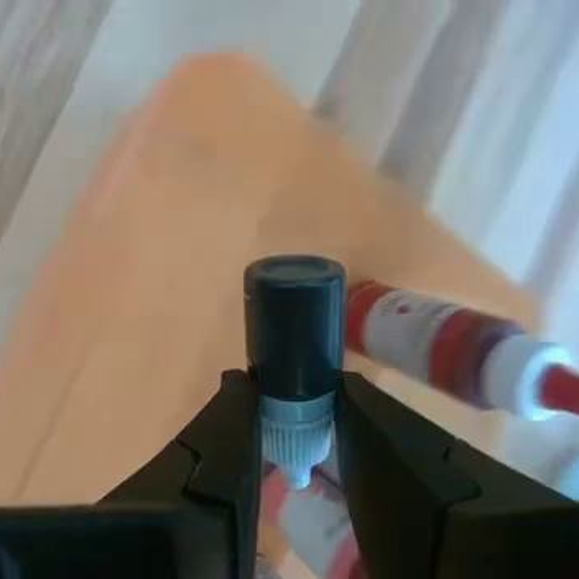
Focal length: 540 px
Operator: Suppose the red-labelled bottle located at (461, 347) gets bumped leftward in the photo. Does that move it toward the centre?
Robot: yes
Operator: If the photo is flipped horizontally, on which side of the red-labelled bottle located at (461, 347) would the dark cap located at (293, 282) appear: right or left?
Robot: right
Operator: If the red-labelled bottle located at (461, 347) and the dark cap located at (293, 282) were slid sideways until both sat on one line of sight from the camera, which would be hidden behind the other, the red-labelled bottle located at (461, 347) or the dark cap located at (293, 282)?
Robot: the red-labelled bottle
